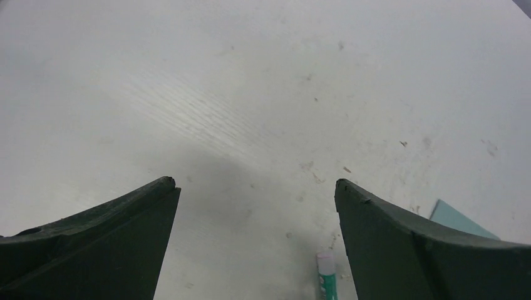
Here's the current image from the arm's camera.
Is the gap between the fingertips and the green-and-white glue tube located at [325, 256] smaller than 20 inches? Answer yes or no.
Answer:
yes
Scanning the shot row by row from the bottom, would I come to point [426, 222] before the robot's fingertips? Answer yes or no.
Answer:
yes
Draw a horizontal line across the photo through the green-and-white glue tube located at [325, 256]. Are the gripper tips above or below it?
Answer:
above
